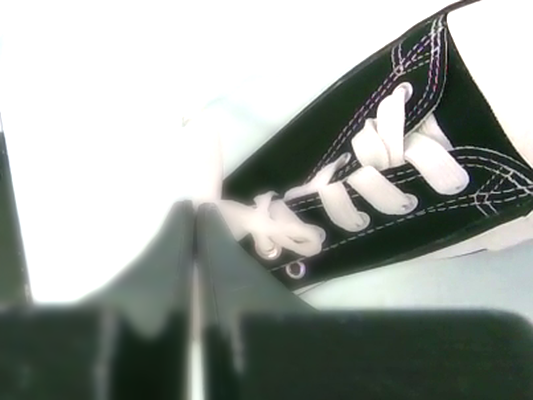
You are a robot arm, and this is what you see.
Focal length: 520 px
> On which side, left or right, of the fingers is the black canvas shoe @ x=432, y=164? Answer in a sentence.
To line up with the black canvas shoe @ x=432, y=164, the gripper must shift right.
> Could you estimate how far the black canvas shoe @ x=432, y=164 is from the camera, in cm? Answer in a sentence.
The distance from the camera to the black canvas shoe @ x=432, y=164 comes out to 16.2 centimetres.
